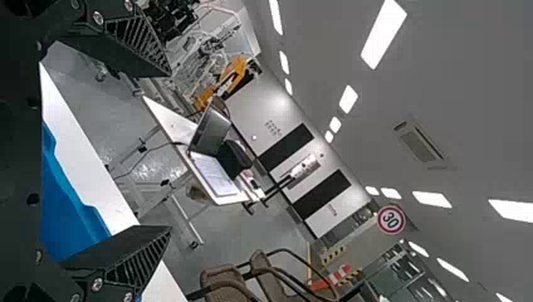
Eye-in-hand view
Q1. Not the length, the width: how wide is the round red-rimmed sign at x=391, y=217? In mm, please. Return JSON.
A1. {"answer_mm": 477}

